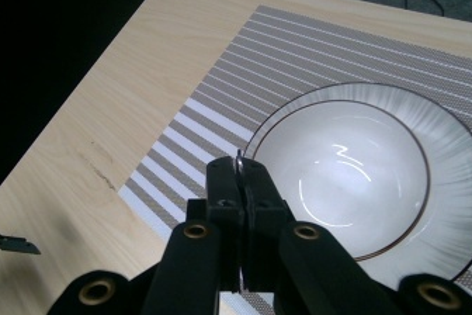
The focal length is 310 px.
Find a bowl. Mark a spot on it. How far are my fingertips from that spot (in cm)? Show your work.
Where the fingertips would meet: at (225, 176), depth ≈ 11.2 cm
Bowl: at (354, 173), depth ≈ 24.8 cm
Ahead = object depth − fingertip depth = 24.8 − 11.2 = 13.6 cm
Right of the fingertips ≈ 11.6 cm
Down from the fingertips ≈ 0.6 cm
Total distance = √(ahead² + right² + down²) = √(13.6² + 11.6² + 0.6²) = 17.9 cm
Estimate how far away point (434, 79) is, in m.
0.271
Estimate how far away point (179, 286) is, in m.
0.055
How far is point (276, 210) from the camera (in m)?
0.076
